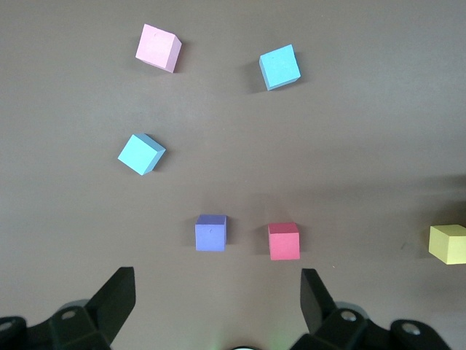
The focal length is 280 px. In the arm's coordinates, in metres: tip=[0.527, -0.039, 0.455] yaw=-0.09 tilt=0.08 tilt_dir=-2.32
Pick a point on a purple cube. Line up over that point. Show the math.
Purple cube: at (211, 226)
Where the gripper would land: (241, 174)
Gap right in the picture ≈ -0.062 m
Gap up in the picture ≈ -0.101 m
Picture right, in the arm's axes = (cos(yaw), sin(yaw)) = (cos(-0.09), sin(-0.09)) = (0.996, -0.090)
Picture up, in the arm's axes = (-sin(yaw), cos(yaw)) = (0.090, 0.996)
Move = gap right · picture right + gap up · picture up = -0.062 · (0.996, -0.090) + (-0.101) · (0.090, 0.996) = (-0.071, -0.095) m
Target = tip + move = (0.527, -0.039) + (-0.071, -0.095) = (0.456, -0.134) m
Length of the move = √((-0.071)² + (-0.095)²) = 0.119 m
Lined up before the move (within 0.02 m)? 0.119 ≥ 0.02, so no
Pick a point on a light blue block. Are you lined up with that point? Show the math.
Light blue block: at (141, 153)
Where the gripper would land: (241, 174)
Gap right in the picture ≈ -0.196 m
Gap up in the picture ≈ 0.054 m
Picture right, in the arm's axes = (cos(yaw), sin(yaw)) = (cos(-0.09), sin(-0.09)) = (0.996, -0.090)
Picture up, in the arm's axes = (-sin(yaw), cos(yaw)) = (0.090, 0.996)
Move = gap right · picture right + gap up · picture up = -0.196 · (0.996, -0.090) + 0.054 · (0.090, 0.996) = (-0.190, 0.071) m
Target = tip + move = (0.527, -0.039) + (-0.190, 0.071) = (0.337, 0.032) m
Length of the move = √((-0.190)² + 0.071²) = 0.203 m
Lined up (within 0.02 m)? 0.203 ≥ 0.02, so no
